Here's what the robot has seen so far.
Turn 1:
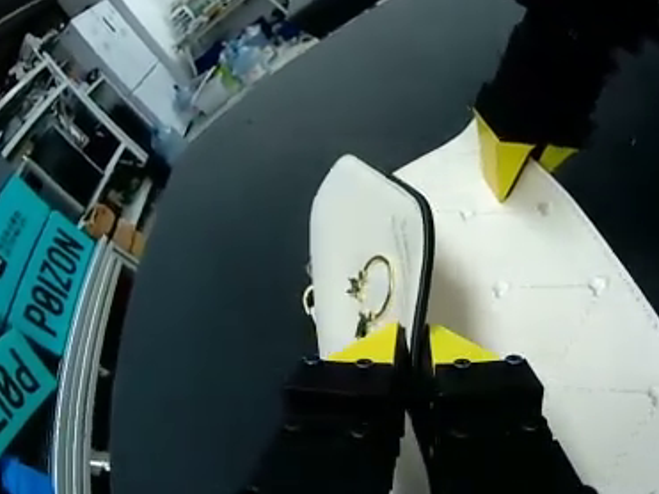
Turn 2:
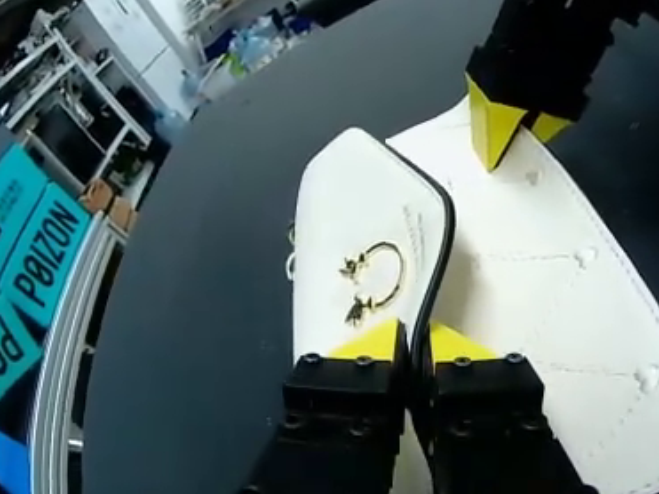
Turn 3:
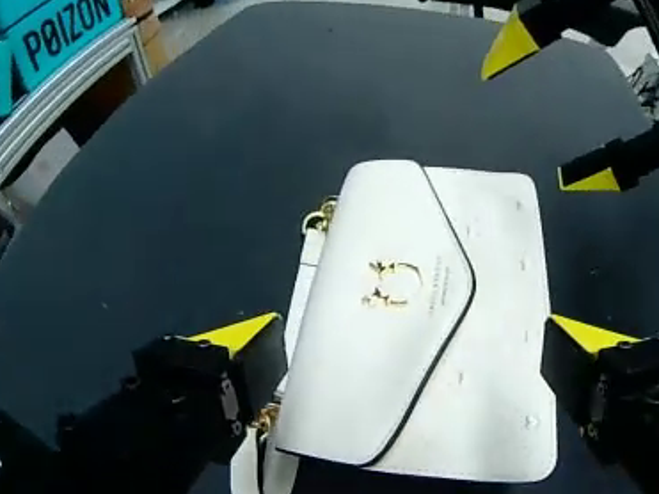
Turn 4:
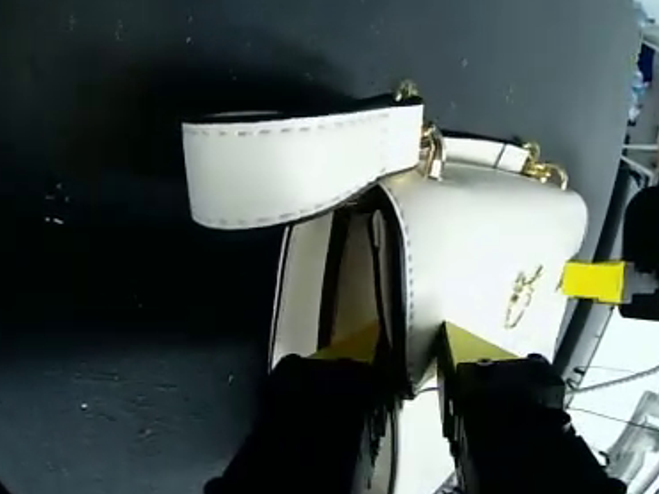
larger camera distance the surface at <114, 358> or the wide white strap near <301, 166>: the surface at <114, 358>
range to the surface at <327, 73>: 4.2 inches
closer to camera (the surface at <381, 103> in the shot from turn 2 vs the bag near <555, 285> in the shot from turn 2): the bag near <555, 285> in the shot from turn 2
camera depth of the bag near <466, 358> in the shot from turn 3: 6.7 inches
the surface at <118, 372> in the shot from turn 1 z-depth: 16.2 inches
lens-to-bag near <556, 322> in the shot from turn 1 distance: 4.5 inches
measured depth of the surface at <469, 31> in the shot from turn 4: 5.4 inches
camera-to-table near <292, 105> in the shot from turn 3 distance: 15.8 inches
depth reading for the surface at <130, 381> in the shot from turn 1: 14.9 inches
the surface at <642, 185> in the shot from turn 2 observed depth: 5.3 inches
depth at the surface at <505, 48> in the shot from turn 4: 6.3 inches
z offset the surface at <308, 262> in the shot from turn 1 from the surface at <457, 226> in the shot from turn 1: 4.5 inches
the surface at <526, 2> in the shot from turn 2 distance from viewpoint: 4.0 inches
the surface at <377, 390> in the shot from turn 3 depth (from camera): 6.6 inches
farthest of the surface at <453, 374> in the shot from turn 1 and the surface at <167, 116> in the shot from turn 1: the surface at <167, 116> in the shot from turn 1
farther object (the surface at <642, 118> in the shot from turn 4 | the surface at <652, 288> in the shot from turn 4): the surface at <642, 118> in the shot from turn 4
